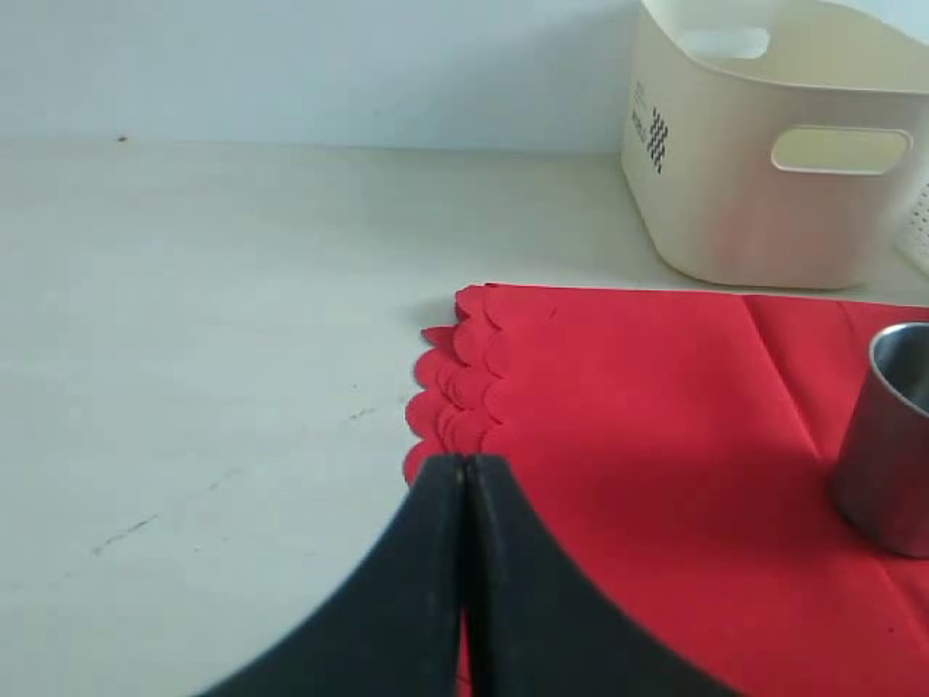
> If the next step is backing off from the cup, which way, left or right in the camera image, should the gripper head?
left
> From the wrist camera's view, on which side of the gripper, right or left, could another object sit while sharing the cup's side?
right
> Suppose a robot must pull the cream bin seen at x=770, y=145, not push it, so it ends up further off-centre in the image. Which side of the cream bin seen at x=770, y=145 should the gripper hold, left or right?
right
